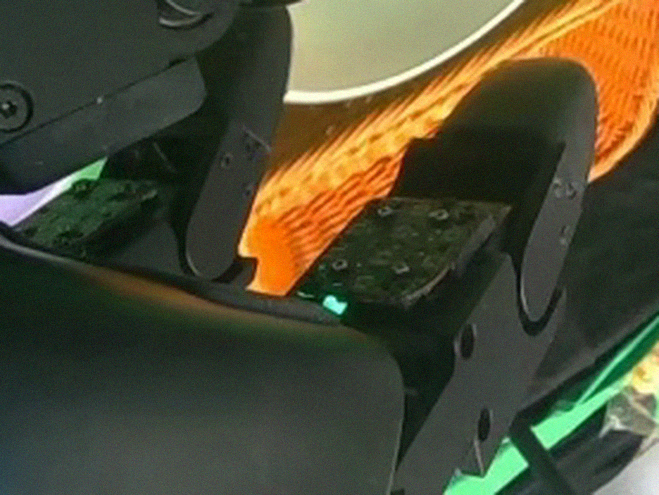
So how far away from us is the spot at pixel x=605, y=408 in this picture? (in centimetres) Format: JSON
{"answer_cm": 114.2}
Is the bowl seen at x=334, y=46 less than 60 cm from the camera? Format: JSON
{"answer": true}
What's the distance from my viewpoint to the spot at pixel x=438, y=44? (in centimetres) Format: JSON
{"answer_cm": 38.2}
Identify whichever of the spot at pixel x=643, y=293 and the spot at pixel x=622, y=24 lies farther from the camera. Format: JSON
{"answer": "spot at pixel x=643, y=293"}
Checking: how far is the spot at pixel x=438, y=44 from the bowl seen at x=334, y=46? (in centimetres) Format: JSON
{"answer_cm": 4.7}
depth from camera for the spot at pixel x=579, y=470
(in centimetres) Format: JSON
{"answer_cm": 125.6}
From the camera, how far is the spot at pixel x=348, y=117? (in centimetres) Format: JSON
{"answer_cm": 41.0}
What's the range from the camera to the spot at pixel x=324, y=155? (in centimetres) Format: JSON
{"answer_cm": 40.4}
